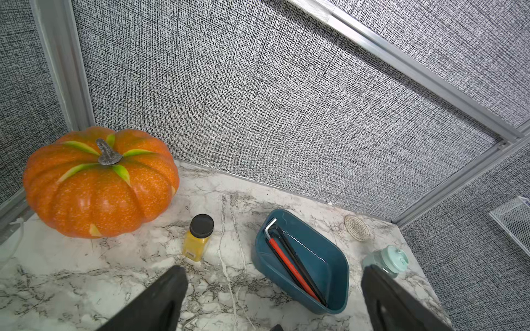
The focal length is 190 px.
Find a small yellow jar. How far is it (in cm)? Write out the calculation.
Pixel: (201, 226)
Edge pixels: (187, 232), (207, 241)
Apparent size = √((207 − 187)² + (241 − 232)²) = 22 px
Actual size ≈ 4.1 cm
Distance from the camera = focal length × actual size / apparent size = 190 × 4.1 / 22 = 35.4 cm
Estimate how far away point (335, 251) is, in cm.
50.3
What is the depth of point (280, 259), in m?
0.473
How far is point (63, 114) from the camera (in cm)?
43.1
